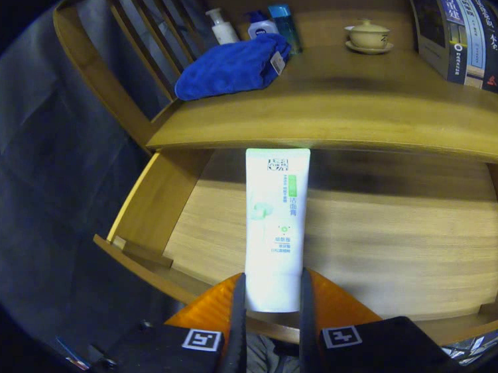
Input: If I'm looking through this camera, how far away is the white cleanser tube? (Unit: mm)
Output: around 131 mm
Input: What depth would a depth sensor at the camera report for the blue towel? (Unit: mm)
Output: around 273 mm
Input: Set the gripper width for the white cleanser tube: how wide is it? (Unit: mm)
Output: around 36 mm
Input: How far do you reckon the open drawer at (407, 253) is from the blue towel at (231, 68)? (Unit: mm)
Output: around 382 mm
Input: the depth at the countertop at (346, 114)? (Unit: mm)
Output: around 212 mm
